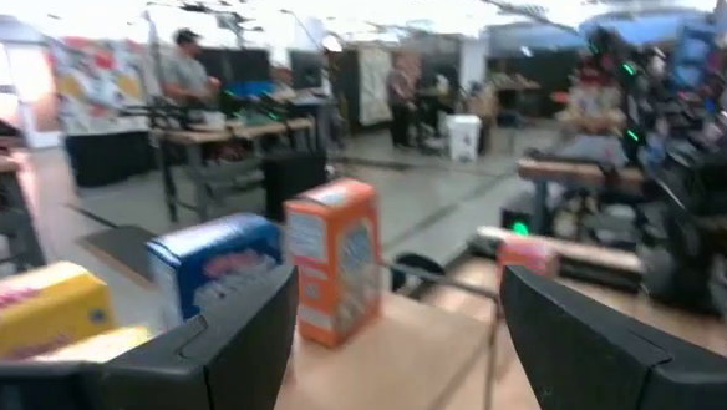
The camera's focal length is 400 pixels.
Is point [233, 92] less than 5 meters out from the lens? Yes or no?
yes
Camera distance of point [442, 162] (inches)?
about 222.4 inches
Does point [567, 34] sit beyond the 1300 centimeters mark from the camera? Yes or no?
no
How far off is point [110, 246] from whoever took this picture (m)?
about 3.113 meters
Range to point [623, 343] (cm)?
about 6.3 centimeters
